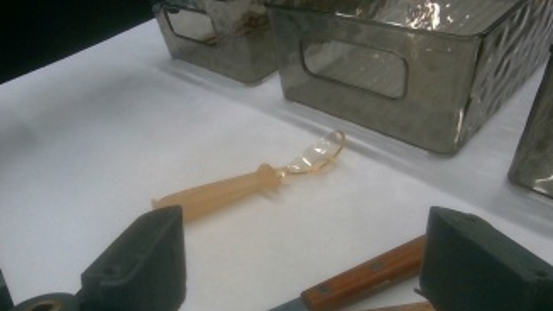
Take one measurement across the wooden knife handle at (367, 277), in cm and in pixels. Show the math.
True span ≈ 1.3 cm
Endpoints: (362, 265), (374, 291)
Apparent span = √((374 − 362)² + (291 − 265)²) = 29 px
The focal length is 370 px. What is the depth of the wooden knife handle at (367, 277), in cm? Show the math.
Distance from the camera = focal length × true span ÷ apparent span = 370 × 1.3 ÷ 29 = 16.6 cm
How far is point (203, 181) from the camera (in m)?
0.257
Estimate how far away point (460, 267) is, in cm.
8.3
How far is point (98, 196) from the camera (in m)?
0.265
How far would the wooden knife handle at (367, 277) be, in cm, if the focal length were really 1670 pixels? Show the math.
Distance from the camera = focal length × true span ÷ apparent span = 1670 × 1.3 ÷ 29 = 74.9 cm
